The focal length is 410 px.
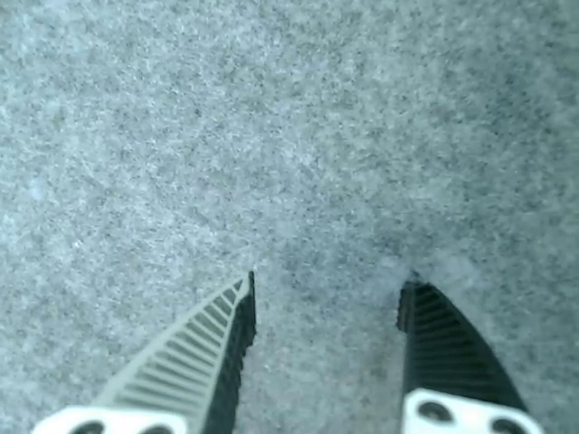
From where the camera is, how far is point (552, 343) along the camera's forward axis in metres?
0.146

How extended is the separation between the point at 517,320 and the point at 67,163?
169 millimetres

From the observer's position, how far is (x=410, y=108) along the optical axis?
0.136 meters

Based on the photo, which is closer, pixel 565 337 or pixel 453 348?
pixel 453 348

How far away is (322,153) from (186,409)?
92mm

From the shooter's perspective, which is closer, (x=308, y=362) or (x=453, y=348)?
(x=453, y=348)

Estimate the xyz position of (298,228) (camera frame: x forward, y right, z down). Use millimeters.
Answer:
(145, 4, 4)

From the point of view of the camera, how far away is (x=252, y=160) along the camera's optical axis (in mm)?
142

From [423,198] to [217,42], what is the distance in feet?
0.287

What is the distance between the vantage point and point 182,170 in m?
0.144

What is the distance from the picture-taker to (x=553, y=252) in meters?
0.141

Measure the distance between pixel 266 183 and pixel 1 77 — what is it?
100 mm

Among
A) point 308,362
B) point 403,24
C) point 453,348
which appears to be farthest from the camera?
point 308,362

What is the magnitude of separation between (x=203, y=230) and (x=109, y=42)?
71 millimetres

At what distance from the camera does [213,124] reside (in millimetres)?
141

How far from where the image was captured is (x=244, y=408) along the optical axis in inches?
6.18

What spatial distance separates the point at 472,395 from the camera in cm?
7.9

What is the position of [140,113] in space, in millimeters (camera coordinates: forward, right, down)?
(142, -51, -36)

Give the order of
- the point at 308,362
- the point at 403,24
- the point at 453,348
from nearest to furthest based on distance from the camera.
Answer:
the point at 453,348
the point at 403,24
the point at 308,362

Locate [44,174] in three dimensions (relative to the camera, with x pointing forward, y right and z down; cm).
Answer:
(14.7, -8.7, -1.6)

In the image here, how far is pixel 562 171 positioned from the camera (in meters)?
0.136

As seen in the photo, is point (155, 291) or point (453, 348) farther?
point (155, 291)
